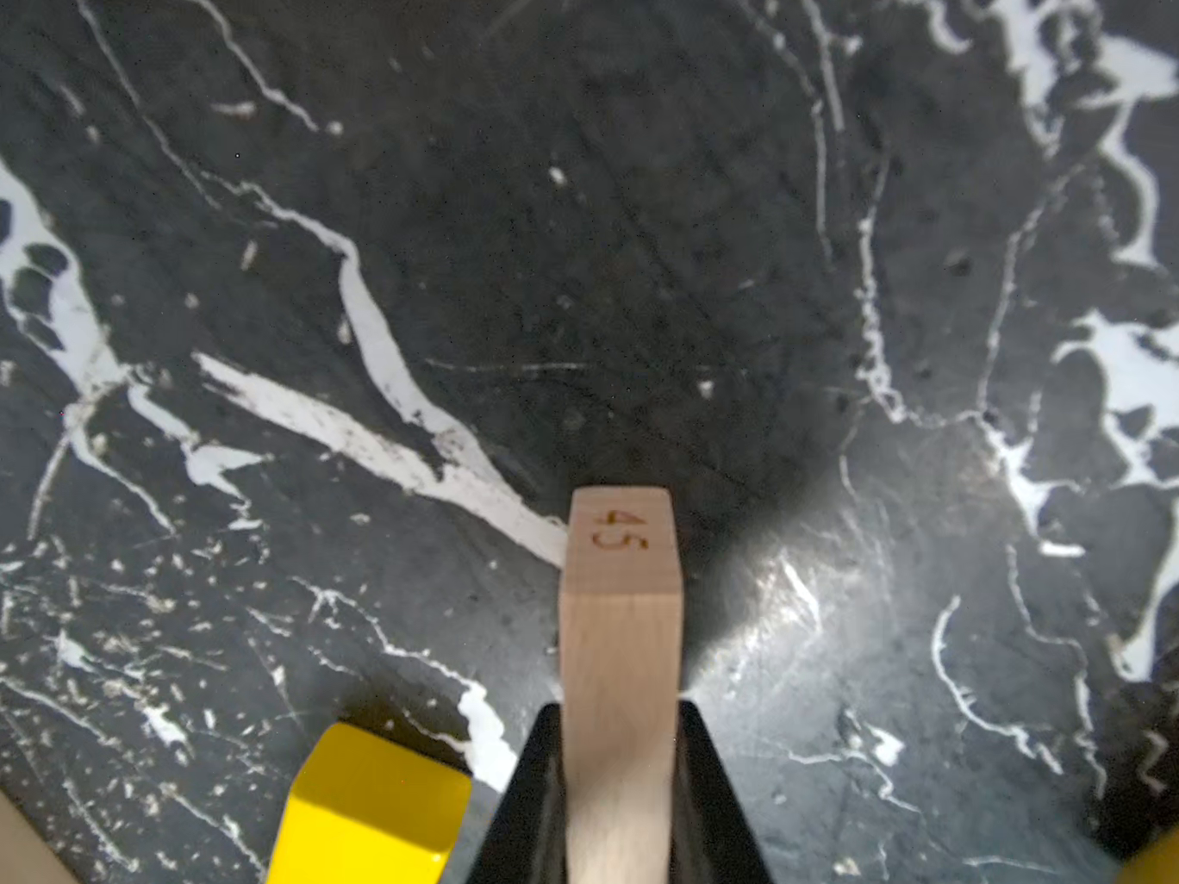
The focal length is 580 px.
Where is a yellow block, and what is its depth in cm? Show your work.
Position in the image: (375, 804)
Opposite edges: (285, 810), (444, 863)
Apparent size = sqrt((444 - 285)^2 + (863 - 810)^2) = 168 px
True size ≈ 2.9 cm
Depth = focal length * true size / apparent size = 580 * 2.9 / 168 = 10.0 cm
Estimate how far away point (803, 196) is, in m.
0.07
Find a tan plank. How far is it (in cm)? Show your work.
Position in the image: (605, 746)
Opposite edges: (564, 698), (677, 698)
Apparent size = 677 - 564 = 113 px
True size ≈ 1.3 cm
Depth = focal length * true size / apparent size = 580 * 1.3 / 113 = 6.7 cm
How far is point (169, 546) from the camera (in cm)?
10.4
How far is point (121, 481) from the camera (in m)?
0.10
